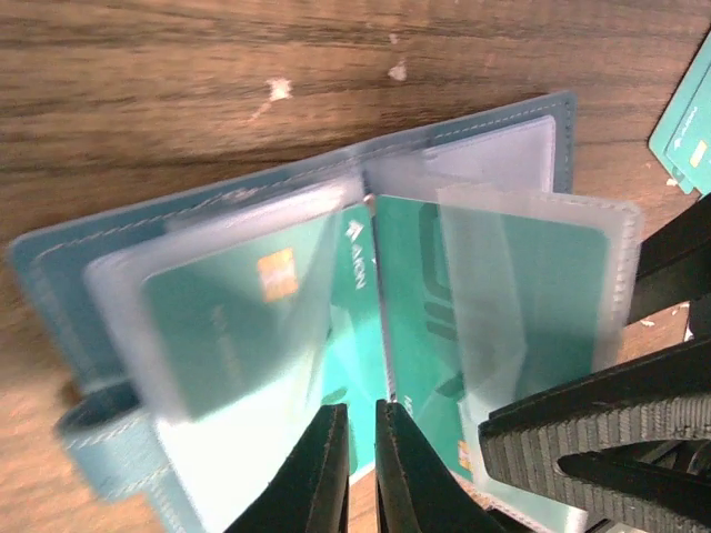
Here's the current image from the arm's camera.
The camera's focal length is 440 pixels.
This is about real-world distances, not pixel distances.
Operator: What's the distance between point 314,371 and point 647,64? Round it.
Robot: approx 16cm
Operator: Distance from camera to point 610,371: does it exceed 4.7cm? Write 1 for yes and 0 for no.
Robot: 1
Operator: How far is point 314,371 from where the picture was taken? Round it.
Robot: Roughly 11cm from the viewpoint.
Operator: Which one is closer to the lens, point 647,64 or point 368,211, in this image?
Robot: Point 368,211 is closer to the camera.
